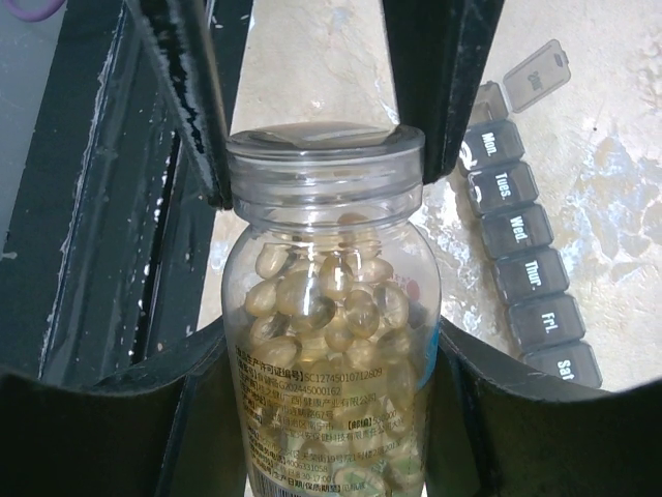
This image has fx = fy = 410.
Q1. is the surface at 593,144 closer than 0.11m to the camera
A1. nope

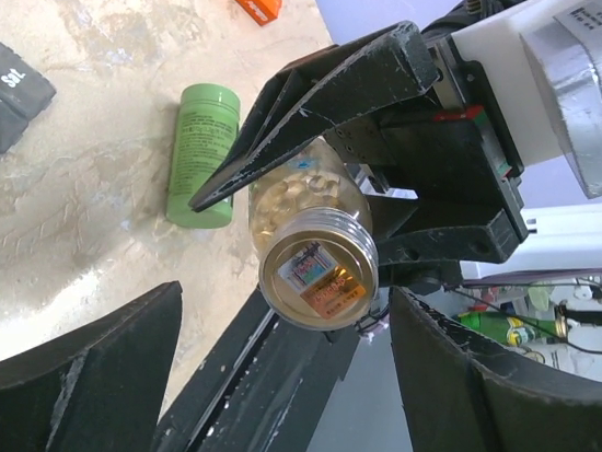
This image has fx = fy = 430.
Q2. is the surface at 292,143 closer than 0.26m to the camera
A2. yep

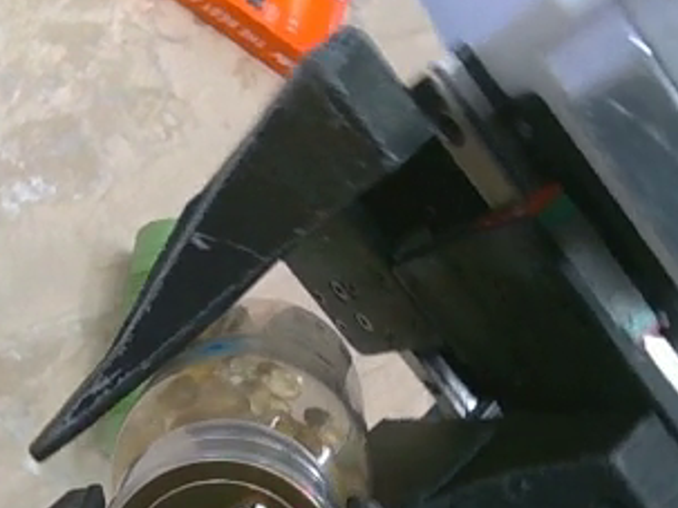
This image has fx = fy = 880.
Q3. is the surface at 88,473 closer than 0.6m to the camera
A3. yep

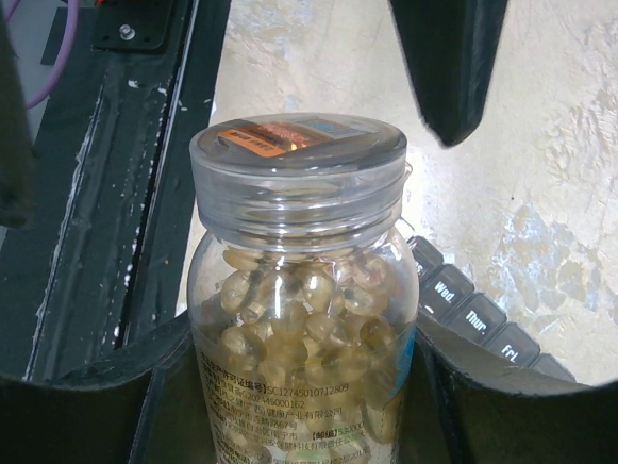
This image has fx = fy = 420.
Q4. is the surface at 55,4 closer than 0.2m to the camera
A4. nope

